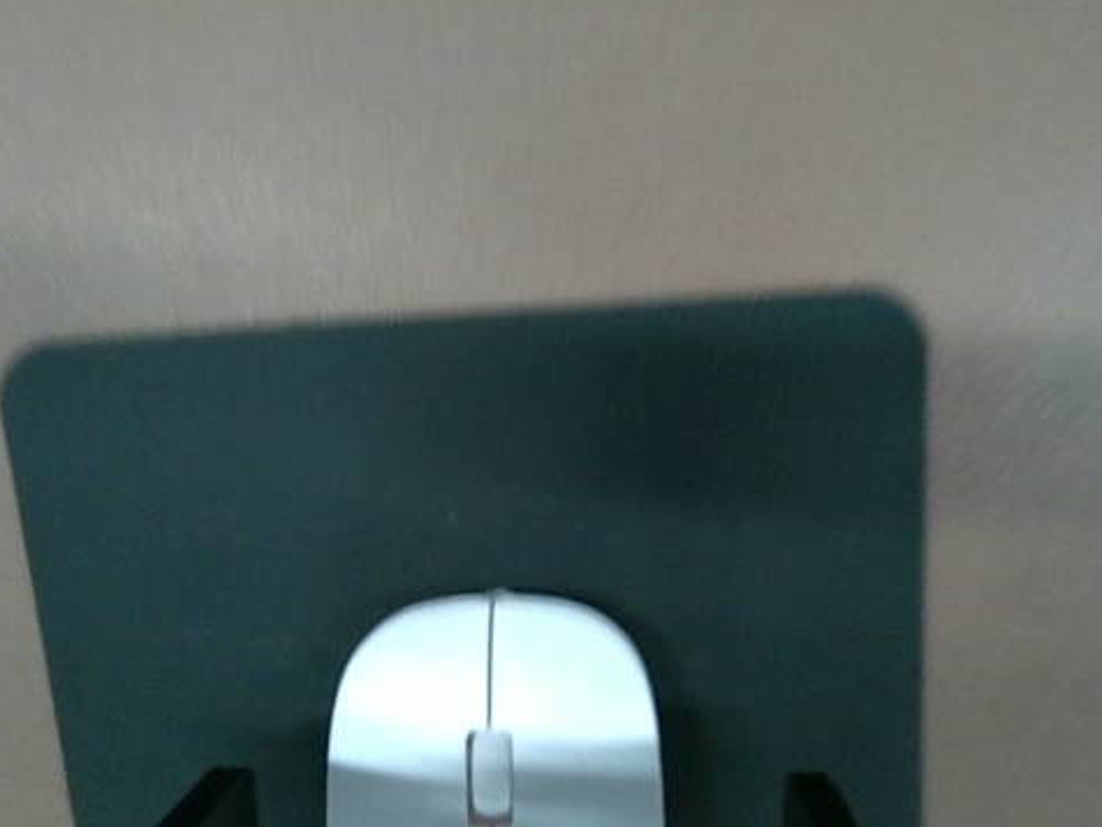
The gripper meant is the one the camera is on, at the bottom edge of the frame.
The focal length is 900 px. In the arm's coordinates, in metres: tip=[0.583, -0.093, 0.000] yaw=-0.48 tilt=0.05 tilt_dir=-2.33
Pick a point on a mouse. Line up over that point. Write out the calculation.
Mouse: pixel (494, 747)
Going straight down, the gripper lands at: (520, 824)
Gap right in the image ~ -0.003 m
Gap up in the image ~ 0.022 m
Image right, in the arm's axes = (cos(yaw), sin(yaw)) = (cos(-0.48), sin(-0.48)) = (0.887, -0.462)
Image up, in the arm's axes = (-sin(yaw), cos(yaw)) = (0.462, 0.887)
Move = gap right * image right + gap up * image up = -0.003 * (0.887, -0.462) + 0.022 * (0.462, 0.887) = (0.008, 0.021) m
Target = tip + move = (0.583, -0.093) + (0.008, 0.021) = (0.591, -0.072) m
Length of the move = sqrt(0.008**2 + 0.021**2) = 0.022 m
Lined up already (within 0.02 m)? 0.022 >= 0.02, so no
